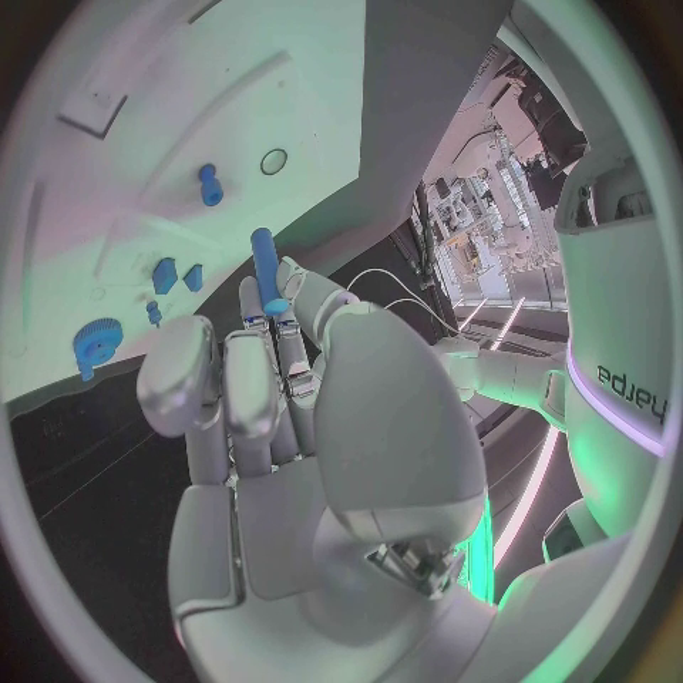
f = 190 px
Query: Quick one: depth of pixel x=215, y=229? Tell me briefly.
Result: Around 140mm.
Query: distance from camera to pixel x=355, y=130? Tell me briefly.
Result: The camera is 133mm from pixel x=355, y=130.
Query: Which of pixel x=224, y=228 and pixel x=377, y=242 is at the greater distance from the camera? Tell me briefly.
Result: Pixel x=377, y=242 is the more distant one.
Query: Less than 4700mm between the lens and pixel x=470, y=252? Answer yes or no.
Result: yes
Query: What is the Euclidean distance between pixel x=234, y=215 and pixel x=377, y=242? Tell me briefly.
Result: Roughly 531mm.
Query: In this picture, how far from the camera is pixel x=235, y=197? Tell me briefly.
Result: 124mm or so.
